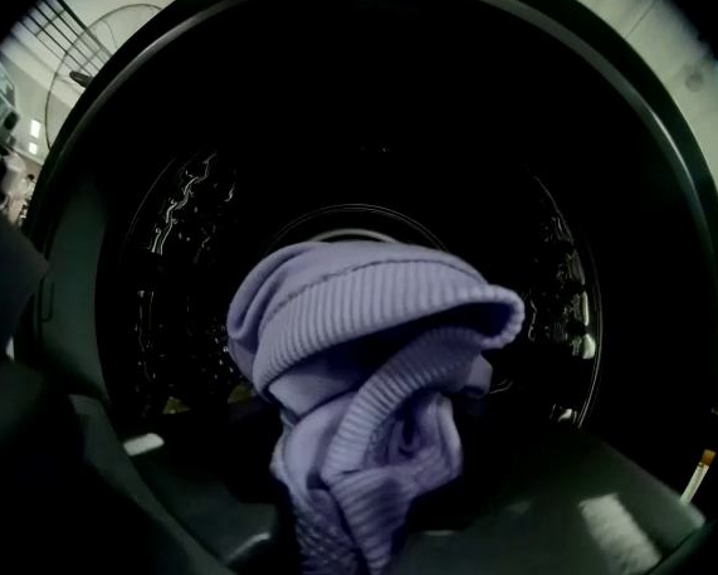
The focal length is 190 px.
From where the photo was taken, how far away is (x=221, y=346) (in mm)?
361

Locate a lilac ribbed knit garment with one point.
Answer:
(360,386)

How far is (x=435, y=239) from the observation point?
0.455 meters

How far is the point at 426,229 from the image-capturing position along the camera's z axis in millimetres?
453

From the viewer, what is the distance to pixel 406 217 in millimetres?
453

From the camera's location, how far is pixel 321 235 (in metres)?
0.469

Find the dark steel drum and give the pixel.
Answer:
(360, 161)
